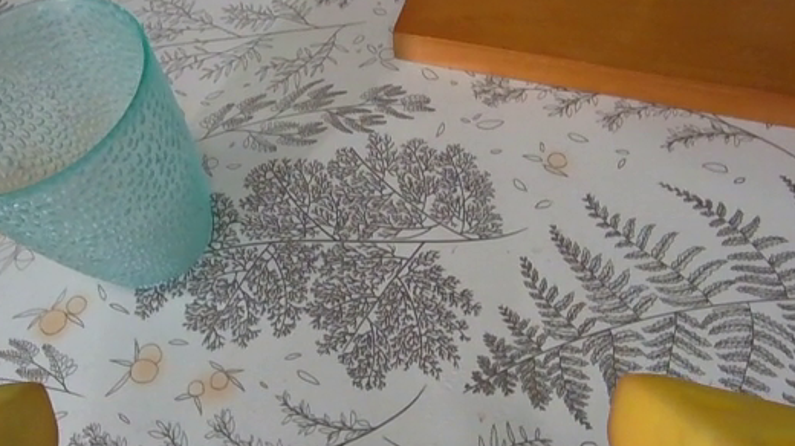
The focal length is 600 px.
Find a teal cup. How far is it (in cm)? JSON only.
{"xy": [43, 124], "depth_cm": 21.9}
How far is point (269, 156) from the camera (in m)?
0.268
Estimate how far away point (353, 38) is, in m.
0.297
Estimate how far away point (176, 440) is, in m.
0.212
